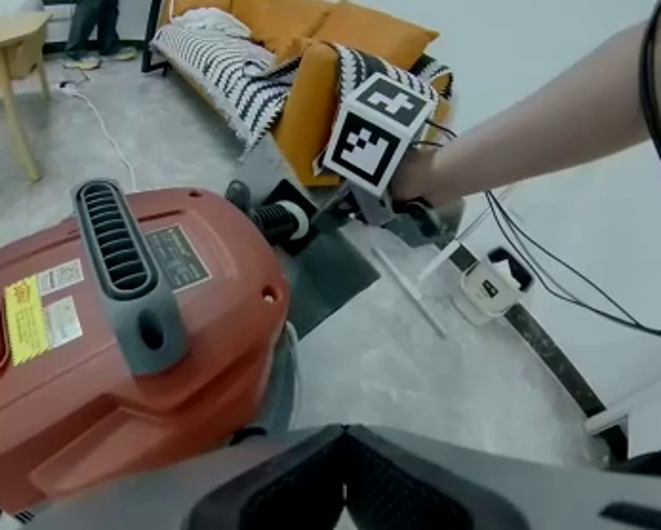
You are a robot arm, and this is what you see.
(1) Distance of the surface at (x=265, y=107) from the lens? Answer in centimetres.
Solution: I'd estimate 77.5 cm.
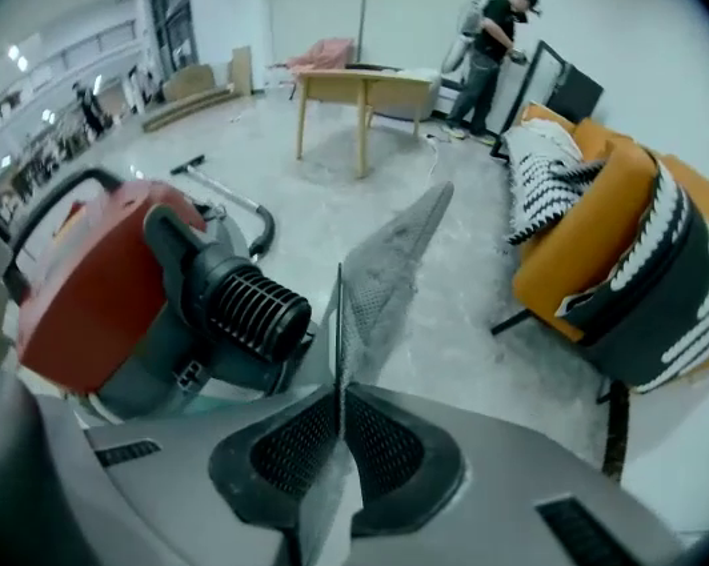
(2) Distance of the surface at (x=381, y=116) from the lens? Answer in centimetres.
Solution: I'd estimate 175.4 cm.
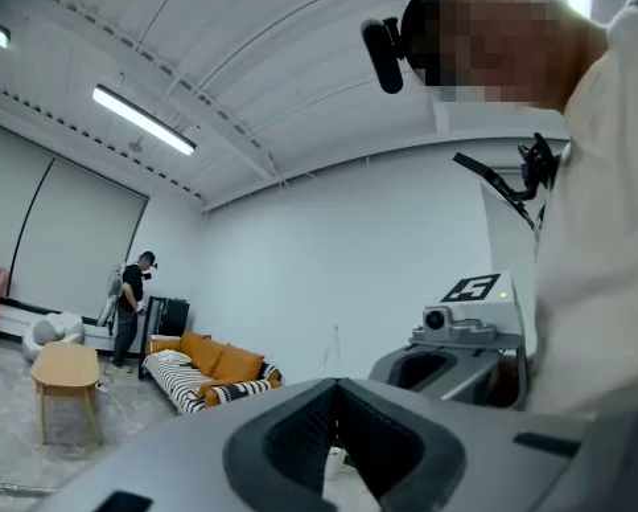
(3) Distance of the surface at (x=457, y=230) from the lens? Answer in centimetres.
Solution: I'd estimate 131.1 cm.
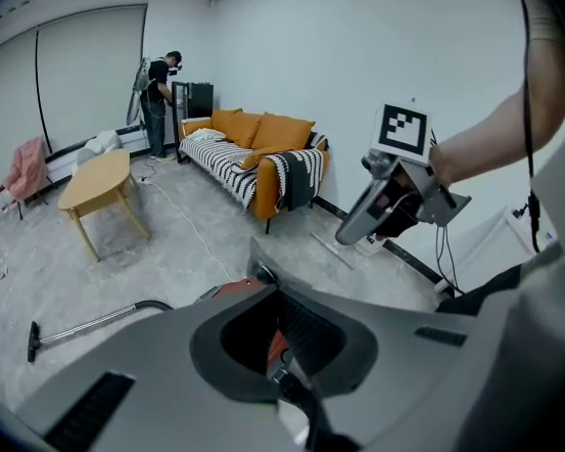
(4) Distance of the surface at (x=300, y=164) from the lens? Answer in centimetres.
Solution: I'd estimate 87.1 cm.
